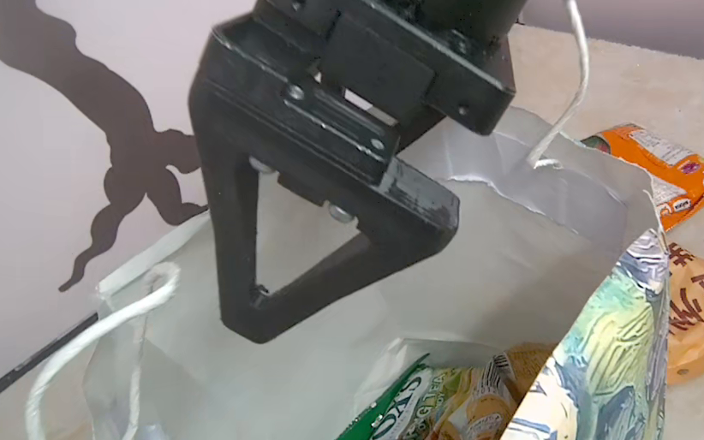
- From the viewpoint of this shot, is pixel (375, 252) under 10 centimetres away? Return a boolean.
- False
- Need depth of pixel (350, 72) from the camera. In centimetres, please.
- I'd estimate 13.9 centimetres.
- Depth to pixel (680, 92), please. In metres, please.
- It's 0.623 metres away.
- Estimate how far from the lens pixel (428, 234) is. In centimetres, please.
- The depth is 13.4 centimetres.
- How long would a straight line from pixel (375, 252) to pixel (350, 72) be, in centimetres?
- It comes to 4.2 centimetres.
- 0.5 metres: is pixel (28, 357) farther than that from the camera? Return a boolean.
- True
